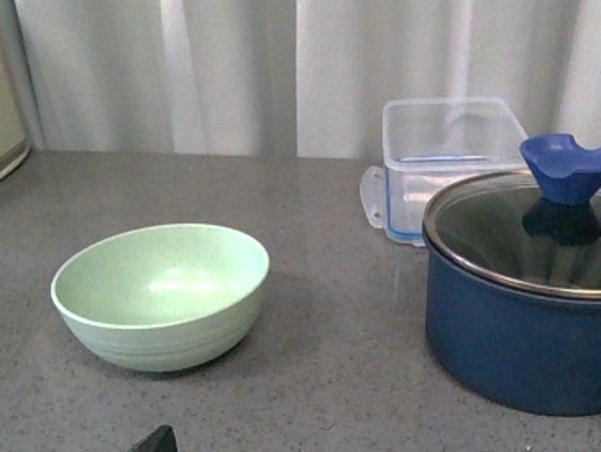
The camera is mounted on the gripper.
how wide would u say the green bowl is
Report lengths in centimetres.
12.5 centimeters
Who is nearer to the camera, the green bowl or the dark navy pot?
the dark navy pot
